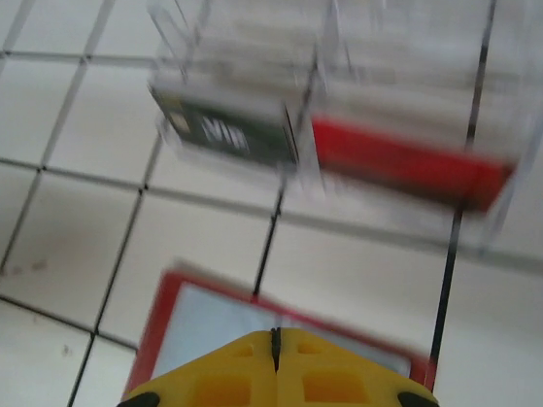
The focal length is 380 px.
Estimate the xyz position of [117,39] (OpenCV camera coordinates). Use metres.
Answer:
(-0.128, -0.136, 0.318)

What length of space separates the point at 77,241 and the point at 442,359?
0.243 m

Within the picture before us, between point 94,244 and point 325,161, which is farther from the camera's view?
point 94,244

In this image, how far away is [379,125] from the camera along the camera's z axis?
23.2 cm

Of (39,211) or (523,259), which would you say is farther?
(39,211)

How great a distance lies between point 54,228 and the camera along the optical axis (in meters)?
0.279

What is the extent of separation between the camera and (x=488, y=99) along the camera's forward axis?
0.218 m

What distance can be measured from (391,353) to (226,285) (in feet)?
0.325

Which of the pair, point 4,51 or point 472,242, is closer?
point 472,242

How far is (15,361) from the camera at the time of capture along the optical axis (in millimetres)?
256

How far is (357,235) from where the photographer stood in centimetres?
21.6

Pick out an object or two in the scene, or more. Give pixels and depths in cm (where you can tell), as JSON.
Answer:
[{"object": "card holder", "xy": [202, 314], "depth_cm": 21.9}, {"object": "clear plastic box", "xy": [346, 100]}]

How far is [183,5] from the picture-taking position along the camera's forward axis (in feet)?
1.007

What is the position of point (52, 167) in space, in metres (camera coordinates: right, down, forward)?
(-0.171, -0.028, 0.297)

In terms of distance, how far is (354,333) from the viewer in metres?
0.201

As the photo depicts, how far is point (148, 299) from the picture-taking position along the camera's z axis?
0.241 meters

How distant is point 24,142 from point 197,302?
0.703 feet

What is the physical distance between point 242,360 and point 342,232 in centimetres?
15.3
